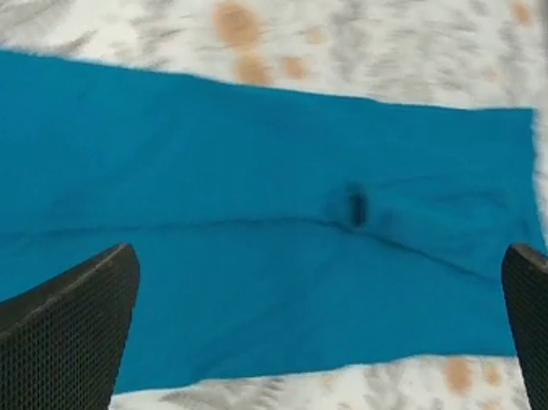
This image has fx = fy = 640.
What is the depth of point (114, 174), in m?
0.399
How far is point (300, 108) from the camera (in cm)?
49.0
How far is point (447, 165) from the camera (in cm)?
53.8
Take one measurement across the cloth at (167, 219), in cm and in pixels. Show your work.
Actual size ≈ 20.4 cm
Opposite edges: (156, 385), (177, 75)
Apparent size = √((177 - 156)² + (385 - 75)²) = 311 px
